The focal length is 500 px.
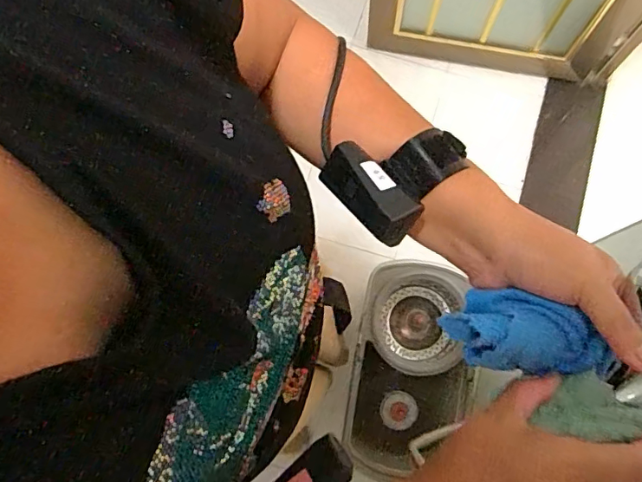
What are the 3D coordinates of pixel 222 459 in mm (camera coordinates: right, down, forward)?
(-47, 106, 249)

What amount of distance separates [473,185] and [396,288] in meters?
0.95

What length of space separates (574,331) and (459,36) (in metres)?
1.33

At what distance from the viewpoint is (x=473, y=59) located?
150.8 cm

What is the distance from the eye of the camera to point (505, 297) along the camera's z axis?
0.31m

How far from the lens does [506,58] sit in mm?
1495

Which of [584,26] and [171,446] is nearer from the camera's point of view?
[171,446]

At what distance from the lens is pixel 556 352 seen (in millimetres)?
306

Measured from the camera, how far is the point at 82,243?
179mm

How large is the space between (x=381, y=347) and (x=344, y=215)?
0.44 meters

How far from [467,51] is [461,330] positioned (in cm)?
136.0

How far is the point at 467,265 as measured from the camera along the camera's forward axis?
0.32 metres

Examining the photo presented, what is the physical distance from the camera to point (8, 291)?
16.1 centimetres

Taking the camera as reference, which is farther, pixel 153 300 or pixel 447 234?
pixel 447 234

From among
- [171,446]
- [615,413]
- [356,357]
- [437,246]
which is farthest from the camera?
[356,357]

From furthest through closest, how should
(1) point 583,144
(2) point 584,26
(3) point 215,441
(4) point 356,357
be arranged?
1. (1) point 583,144
2. (2) point 584,26
3. (4) point 356,357
4. (3) point 215,441

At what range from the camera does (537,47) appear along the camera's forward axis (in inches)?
57.22

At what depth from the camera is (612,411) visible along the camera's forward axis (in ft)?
0.90

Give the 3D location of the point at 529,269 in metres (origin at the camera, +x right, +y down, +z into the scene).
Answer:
(0.127, 0.017, 0.297)

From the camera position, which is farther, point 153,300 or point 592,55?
point 592,55

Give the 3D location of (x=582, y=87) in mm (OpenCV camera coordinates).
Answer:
(868, -511, 1615)

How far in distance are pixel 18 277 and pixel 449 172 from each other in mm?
237

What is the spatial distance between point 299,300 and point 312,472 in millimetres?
108
